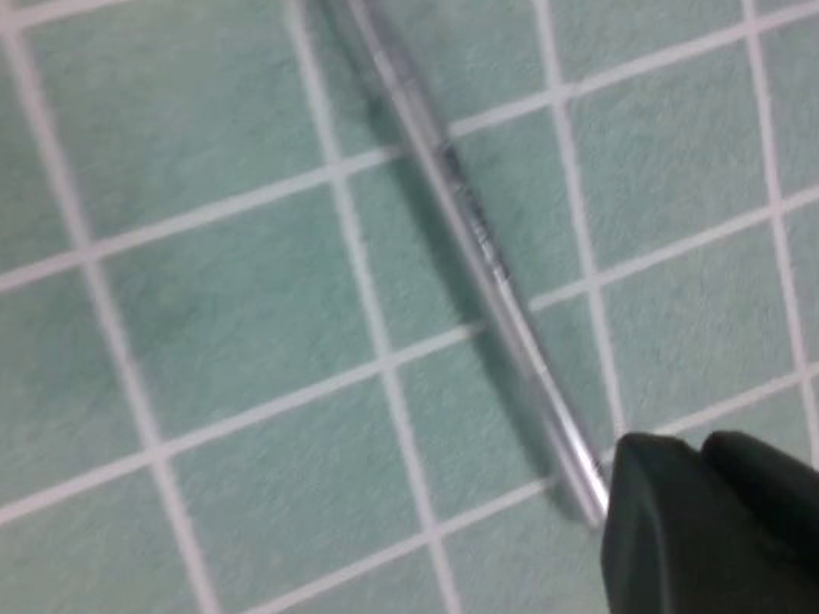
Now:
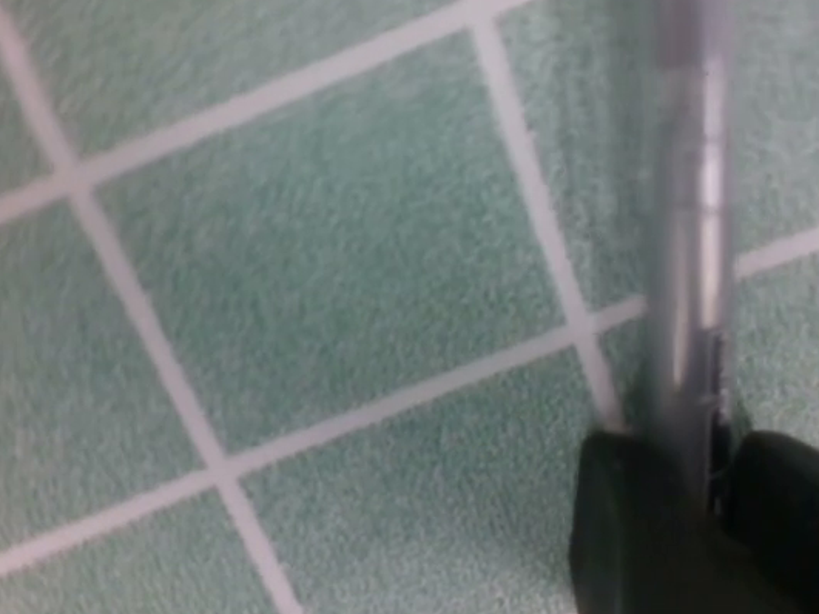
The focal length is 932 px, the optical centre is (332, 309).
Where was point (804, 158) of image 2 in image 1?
[465, 78]
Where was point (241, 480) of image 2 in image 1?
[100, 262]
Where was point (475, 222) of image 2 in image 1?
[272, 94]
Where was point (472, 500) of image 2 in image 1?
[260, 290]
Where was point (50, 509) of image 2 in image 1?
out of view
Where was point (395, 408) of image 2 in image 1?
[212, 218]
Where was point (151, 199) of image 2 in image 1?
[57, 47]
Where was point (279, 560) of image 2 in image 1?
[123, 326]
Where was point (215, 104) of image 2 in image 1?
out of view
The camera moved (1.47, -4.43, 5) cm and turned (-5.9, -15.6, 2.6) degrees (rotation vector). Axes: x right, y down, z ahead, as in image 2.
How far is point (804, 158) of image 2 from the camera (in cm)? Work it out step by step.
Match in image 1: (465, 78)
Lens distortion: small
Without the rotation = (465, 78) rotated by (5.9, 15.6, -2.6) degrees = (737, -64)
Shift in y = -64 − 158 = -222 px
Pixels from centre = -64 − 309 = -373 px
Depth = (focal length × move down − pixels from centre × move ahead) ÷ shift = (932 × (-4.43) − (-373) × 5) ÷ (-222) = (-4128.76 − (-1865)) ÷ (-222) = -2263.76 ÷ (-222) = 10.2 cm
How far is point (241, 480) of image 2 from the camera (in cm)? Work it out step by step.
Match in image 1: (100, 262)
Lens distortion: small
Without the rotation = (100, 262) rotated by (5.9, 15.6, -2.6) degrees = (354, 172)
Shift in y = 172 − 480 = -308 px
Pixels from centre = 172 − 309 = -137 px
Depth = (focal length × move down − pixels from centre × move ahead) ÷ shift = (932 × (-4.43) − (-137) × 5) ÷ (-308) = (-4128.76 − (-685)) ÷ (-308) = -3443.76 ÷ (-308) = 11.2 cm
